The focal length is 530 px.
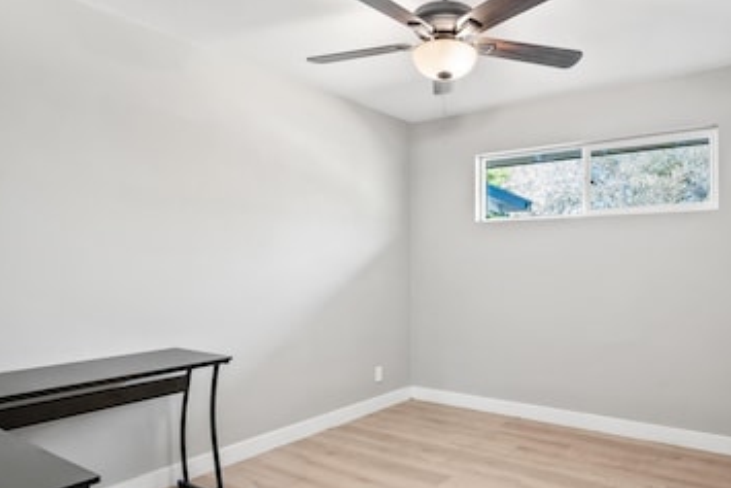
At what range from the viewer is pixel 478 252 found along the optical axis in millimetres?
4355

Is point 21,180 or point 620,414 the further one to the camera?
point 620,414

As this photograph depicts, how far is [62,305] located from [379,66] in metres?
2.21

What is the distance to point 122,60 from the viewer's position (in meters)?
3.06

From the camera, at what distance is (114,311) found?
299 centimetres

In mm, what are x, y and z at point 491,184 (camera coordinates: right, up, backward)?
(1102, 503, -4410)

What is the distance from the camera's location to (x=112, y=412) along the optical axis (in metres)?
2.95

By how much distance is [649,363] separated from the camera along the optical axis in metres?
3.37

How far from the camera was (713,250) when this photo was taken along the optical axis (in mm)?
3148

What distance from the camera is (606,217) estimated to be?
3635 millimetres

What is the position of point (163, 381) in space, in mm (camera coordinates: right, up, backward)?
(-986, -710, -2912)

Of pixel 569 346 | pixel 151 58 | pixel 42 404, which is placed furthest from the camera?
pixel 569 346

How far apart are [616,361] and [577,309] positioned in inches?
18.1

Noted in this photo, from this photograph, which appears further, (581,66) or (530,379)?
(530,379)

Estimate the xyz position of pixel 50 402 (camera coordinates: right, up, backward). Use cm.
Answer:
(-129, -68, -249)

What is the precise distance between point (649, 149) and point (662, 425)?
193 centimetres

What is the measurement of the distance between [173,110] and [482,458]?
277 centimetres

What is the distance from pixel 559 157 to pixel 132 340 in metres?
3.13

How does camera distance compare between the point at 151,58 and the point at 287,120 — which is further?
the point at 287,120

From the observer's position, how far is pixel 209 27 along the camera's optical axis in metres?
3.12

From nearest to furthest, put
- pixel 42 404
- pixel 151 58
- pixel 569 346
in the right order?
pixel 42 404 < pixel 151 58 < pixel 569 346

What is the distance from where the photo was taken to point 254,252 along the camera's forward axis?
3.62 metres

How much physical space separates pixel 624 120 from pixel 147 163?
10.1 ft
